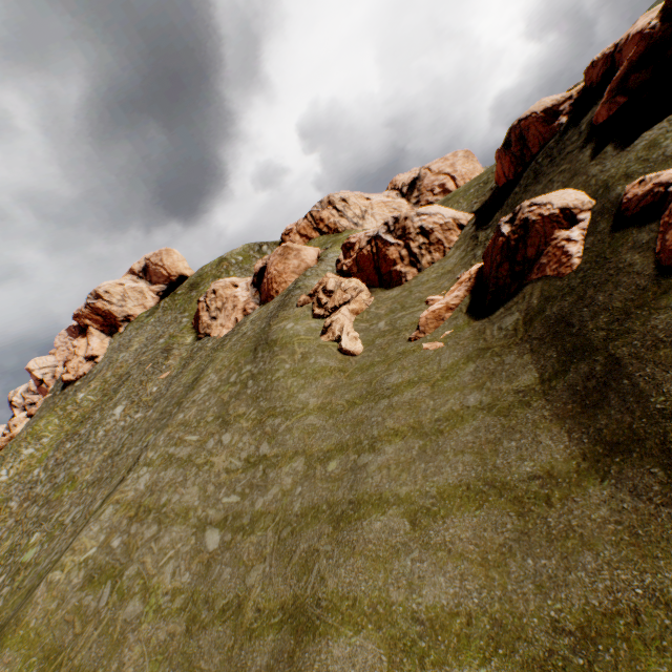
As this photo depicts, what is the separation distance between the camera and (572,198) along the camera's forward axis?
13.7m

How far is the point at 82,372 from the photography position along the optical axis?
221 ft

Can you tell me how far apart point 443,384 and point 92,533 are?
870 inches

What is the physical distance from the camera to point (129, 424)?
3738 centimetres

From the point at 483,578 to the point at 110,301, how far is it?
8418 centimetres

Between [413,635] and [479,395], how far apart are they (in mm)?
7431

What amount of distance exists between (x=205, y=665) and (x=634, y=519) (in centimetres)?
1266

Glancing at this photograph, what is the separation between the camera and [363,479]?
40.7ft

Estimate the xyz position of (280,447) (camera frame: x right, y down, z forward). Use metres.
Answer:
(-2.96, 6.00, 18.03)

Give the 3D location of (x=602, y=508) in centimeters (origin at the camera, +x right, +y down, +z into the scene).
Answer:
(550, 357, 695)

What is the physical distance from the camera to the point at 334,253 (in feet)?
143

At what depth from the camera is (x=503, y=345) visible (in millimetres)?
13258

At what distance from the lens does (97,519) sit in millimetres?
20797

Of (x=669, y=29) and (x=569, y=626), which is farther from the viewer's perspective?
(x=669, y=29)

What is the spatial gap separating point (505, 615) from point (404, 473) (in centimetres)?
496

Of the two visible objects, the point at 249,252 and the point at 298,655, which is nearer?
the point at 298,655

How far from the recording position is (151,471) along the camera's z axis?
22750 mm

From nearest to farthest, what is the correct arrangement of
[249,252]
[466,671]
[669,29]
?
[466,671]
[669,29]
[249,252]

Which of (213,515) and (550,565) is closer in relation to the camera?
(550,565)

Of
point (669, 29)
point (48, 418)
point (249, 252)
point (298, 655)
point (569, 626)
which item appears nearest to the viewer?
point (569, 626)

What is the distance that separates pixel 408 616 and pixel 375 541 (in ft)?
7.33

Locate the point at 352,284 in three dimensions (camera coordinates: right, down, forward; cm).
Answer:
(140, -447, 2892)

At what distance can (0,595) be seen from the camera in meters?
23.8
